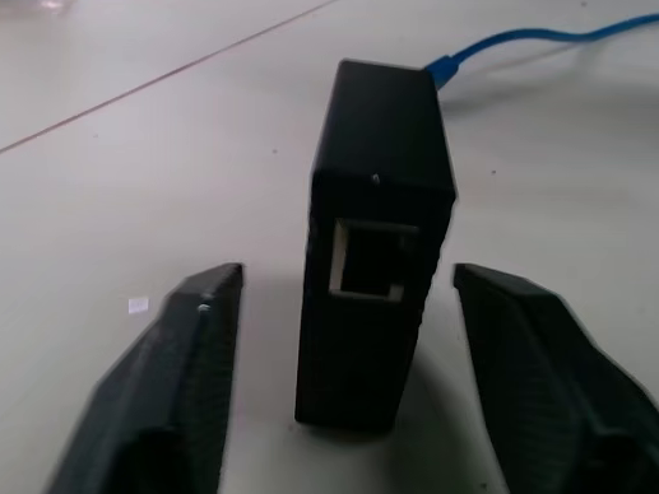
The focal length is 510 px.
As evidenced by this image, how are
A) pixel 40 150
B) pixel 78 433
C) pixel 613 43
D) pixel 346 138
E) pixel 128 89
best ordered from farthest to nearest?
pixel 613 43 → pixel 128 89 → pixel 40 150 → pixel 346 138 → pixel 78 433

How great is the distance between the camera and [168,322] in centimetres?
7.6

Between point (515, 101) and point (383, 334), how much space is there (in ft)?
0.556

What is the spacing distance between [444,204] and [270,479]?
0.053 meters

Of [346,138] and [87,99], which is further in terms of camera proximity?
[87,99]

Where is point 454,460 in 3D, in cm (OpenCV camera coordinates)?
(2.2, 3.7, 8.9)

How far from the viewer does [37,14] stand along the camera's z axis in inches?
12.46

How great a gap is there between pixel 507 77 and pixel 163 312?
0.692 feet

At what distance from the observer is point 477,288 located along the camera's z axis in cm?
9.6

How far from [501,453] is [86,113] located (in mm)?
196

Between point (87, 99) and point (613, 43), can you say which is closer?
point (87, 99)

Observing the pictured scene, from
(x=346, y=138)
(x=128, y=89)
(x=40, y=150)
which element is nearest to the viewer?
(x=346, y=138)

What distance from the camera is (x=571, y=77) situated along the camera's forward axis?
0.781 ft

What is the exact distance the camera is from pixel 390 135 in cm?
8.4

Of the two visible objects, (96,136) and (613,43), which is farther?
(613,43)

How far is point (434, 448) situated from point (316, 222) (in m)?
0.047

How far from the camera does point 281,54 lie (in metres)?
0.257

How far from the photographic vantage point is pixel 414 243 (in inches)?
3.00

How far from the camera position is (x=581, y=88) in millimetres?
228

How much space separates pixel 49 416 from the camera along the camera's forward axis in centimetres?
9.1

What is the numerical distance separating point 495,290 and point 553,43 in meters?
0.236

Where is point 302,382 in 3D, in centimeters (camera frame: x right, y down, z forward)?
(-0.5, 2.5, 9.2)

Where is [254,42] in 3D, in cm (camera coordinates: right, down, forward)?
(-4.1, -11.3, 27.2)
